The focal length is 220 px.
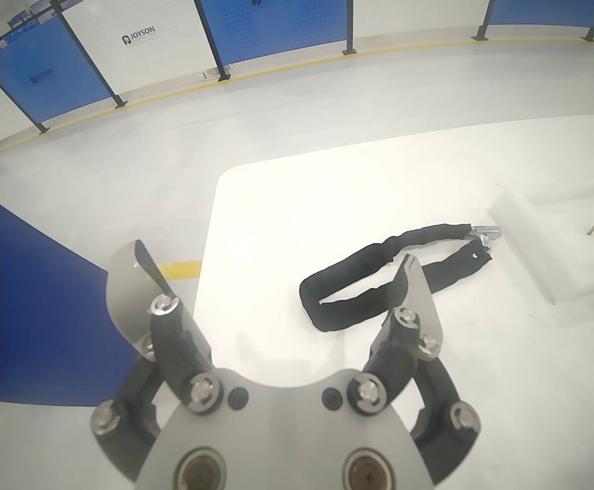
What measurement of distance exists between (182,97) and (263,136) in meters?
1.512

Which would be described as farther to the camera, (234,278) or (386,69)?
(386,69)

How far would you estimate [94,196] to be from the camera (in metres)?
1.679

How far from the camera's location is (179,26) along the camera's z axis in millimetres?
2100

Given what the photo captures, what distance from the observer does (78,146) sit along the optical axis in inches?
89.59

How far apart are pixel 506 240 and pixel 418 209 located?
12.5 centimetres

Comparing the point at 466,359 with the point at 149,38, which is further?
the point at 149,38

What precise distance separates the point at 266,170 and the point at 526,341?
0.486 meters

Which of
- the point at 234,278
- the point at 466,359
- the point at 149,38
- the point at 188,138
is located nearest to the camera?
the point at 466,359

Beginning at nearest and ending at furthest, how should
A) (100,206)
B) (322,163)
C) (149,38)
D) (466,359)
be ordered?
(466,359) → (322,163) → (100,206) → (149,38)

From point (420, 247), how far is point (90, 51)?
369.7 cm

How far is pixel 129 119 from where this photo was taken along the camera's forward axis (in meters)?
2.394

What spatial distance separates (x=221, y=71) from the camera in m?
2.515

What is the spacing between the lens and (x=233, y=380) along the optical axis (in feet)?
0.211

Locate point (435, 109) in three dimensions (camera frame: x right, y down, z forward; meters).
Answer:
(1.099, -1.011, 1.579)

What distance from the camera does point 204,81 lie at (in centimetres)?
259.5

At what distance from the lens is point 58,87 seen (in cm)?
241.6

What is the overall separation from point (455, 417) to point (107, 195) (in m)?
2.199

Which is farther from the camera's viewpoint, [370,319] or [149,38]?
[149,38]

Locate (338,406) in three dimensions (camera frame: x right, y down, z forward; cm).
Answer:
(1.4, 4.5, 6.1)

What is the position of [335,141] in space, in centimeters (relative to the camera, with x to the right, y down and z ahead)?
(33.3, -73.2, 155.5)

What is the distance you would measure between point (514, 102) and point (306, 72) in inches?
72.71

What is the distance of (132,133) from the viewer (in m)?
2.175
